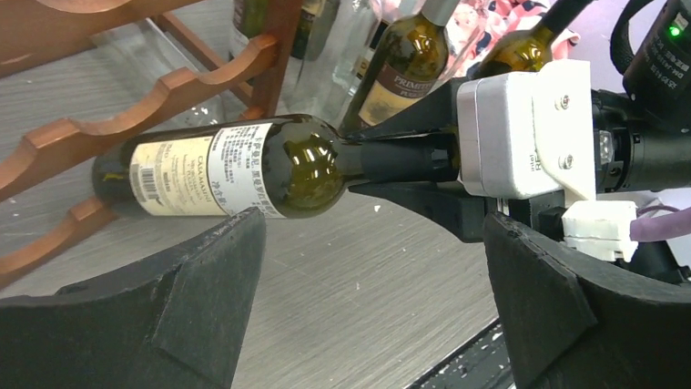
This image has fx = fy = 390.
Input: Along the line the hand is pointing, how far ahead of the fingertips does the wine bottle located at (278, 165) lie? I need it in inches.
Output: 3 inches.
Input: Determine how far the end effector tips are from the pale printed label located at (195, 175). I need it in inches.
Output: 7 inches.
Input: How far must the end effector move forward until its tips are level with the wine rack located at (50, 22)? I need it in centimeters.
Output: 11 centimeters.
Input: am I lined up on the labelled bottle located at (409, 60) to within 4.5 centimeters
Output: No.
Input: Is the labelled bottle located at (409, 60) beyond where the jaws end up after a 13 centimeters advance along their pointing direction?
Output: Yes.
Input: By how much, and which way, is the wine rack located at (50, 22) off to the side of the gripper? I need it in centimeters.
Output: Left: 17 centimeters.
